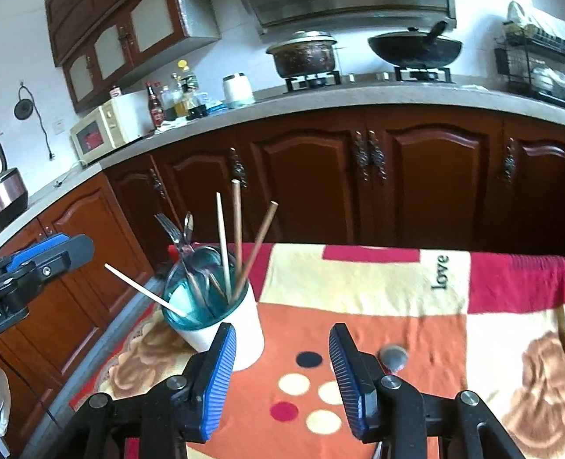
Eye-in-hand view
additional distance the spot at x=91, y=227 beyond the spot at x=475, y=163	18.4 inches
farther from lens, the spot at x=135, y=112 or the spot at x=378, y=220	The spot at x=135, y=112
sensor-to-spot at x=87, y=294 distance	40.3 inches
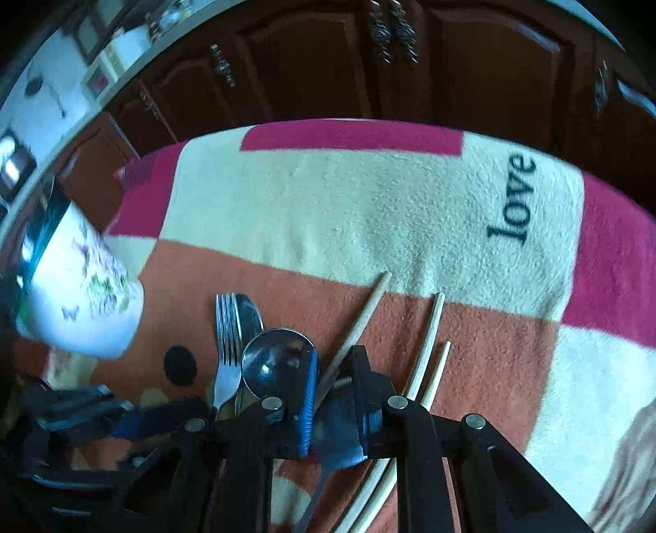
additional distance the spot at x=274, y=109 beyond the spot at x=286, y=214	14.1 inches
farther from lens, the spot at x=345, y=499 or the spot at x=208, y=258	The spot at x=208, y=258
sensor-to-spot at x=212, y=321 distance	6.1 inches
